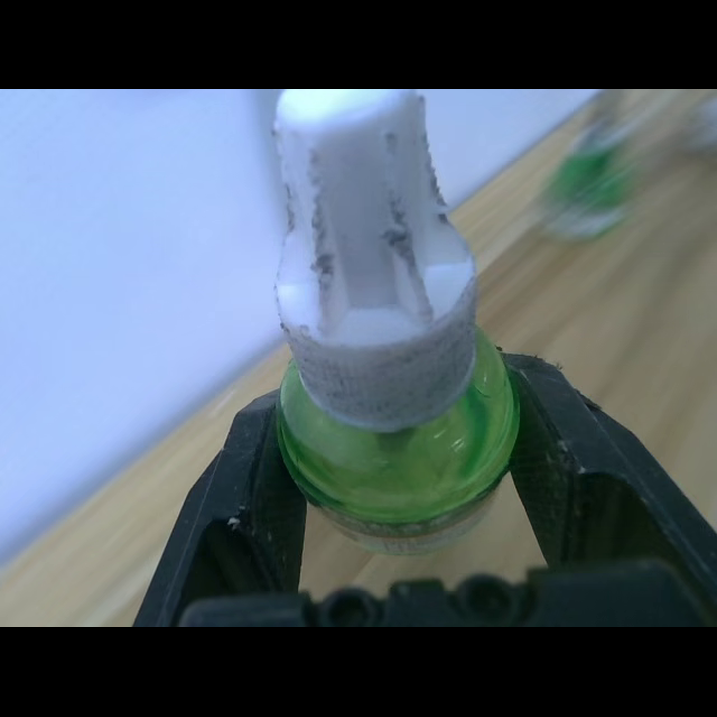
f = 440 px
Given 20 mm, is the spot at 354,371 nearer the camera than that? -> no
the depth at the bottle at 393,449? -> 67 mm
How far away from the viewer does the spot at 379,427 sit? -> 65 mm
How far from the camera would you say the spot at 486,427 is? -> 69 mm
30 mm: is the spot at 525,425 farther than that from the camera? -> yes
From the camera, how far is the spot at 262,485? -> 66 mm
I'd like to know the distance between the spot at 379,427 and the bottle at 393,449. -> 5 mm
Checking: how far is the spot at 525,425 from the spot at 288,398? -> 41 mm
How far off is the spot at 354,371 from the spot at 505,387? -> 29 mm
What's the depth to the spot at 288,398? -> 77 mm
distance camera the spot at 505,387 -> 73 mm
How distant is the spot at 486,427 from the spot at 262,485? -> 36 mm
